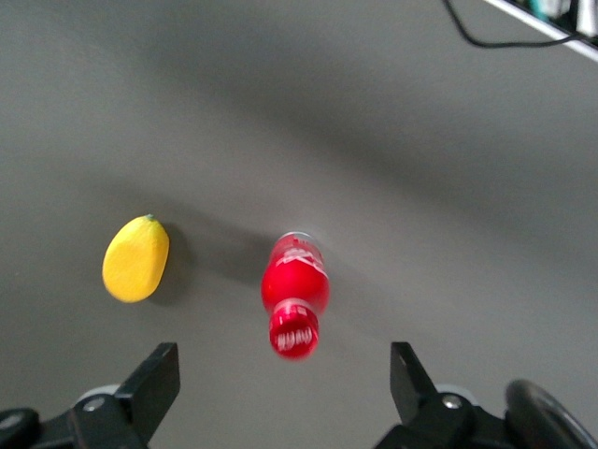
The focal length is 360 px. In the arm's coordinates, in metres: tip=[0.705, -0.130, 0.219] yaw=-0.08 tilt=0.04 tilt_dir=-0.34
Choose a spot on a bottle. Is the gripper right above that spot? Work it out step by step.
Bottle: at (294, 286)
Where the gripper would land: (283, 308)
Error right in the image ≈ 0.007 m
Error up in the image ≈ 0.003 m
Image right, in the arm's axes = (cos(yaw), sin(yaw)) = (cos(-0.08), sin(-0.08)) = (0.997, -0.080)
Image up, in the arm's axes = (-sin(yaw), cos(yaw)) = (0.080, 0.997)
Move = error right · image right + error up · image up = 0.007 · (0.997, -0.080) + 0.003 · (0.080, 0.997) = (0.007, 0.002) m
Target = tip + move = (0.705, -0.130) + (0.007, 0.002) = (0.712, -0.128) m
Distance to move = √(0.007² + 0.002²) = 0.007 m
Lined up (within 0.02 m)? 0.007 < 0.02, so yes
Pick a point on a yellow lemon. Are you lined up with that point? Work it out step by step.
Yellow lemon: at (137, 260)
Where the gripper would land: (283, 308)
Error right in the image ≈ -0.132 m
Error up in the image ≈ 0.002 m
Image right, in the arm's axes = (cos(yaw), sin(yaw)) = (cos(-0.08), sin(-0.08)) = (0.997, -0.080)
Image up, in the arm's axes = (-sin(yaw), cos(yaw)) = (0.080, 0.997)
Move = error right · image right + error up · image up = -0.132 · (0.997, -0.080) + 0.002 · (0.080, 0.997) = (-0.131, 0.013) m
Target = tip + move = (0.705, -0.130) + (-0.131, 0.013) = (0.574, -0.117) m
Distance to move = √((-0.131)² + 0.013²) = 0.132 m
Lined up (within 0.02 m)? 0.132 ≥ 0.02, so no
